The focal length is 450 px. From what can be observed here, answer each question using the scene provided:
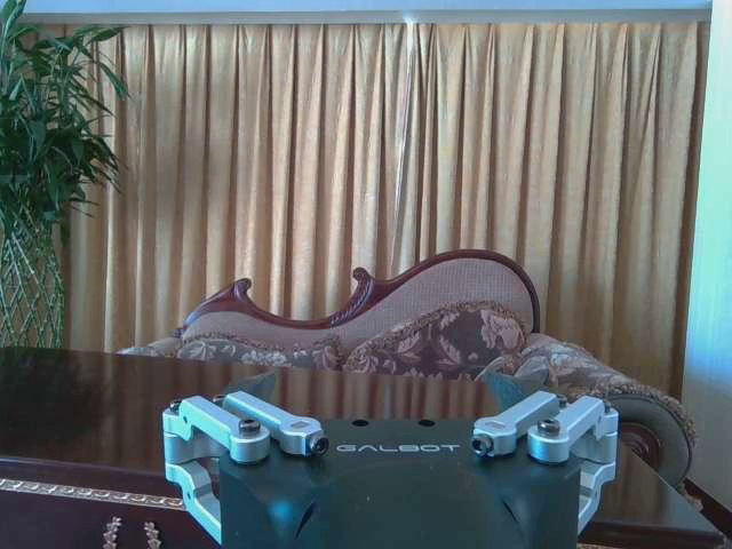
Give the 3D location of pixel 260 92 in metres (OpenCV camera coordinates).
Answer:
(-0.598, -1.100, 2.636)

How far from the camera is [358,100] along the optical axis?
8.468ft

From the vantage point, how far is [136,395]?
2.373ft

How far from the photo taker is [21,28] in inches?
81.00

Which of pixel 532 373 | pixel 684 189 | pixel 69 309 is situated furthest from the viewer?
pixel 69 309

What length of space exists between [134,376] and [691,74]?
9.912 feet

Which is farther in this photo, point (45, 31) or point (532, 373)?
point (45, 31)

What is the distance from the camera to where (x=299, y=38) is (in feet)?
8.52

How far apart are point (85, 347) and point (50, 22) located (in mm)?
1933

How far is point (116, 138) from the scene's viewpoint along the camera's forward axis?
272.0 cm

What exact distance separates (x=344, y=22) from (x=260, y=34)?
508 mm

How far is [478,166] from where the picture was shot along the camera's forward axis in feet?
8.43

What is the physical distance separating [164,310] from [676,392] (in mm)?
3016

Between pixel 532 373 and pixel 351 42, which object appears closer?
pixel 532 373

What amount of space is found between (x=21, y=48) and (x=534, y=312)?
2679 millimetres

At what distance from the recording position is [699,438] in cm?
195.1

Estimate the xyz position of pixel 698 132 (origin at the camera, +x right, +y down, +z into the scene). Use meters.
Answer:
(1.822, -0.788, 2.398)

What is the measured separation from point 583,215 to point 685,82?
885 mm

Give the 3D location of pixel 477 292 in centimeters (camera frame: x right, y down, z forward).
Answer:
(51.0, 6.4, 196.4)

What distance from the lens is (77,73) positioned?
2.24 meters

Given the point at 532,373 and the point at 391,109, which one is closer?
the point at 532,373

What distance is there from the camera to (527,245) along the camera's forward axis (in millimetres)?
2560

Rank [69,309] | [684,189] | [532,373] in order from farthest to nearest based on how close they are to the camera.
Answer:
[69,309] > [684,189] > [532,373]
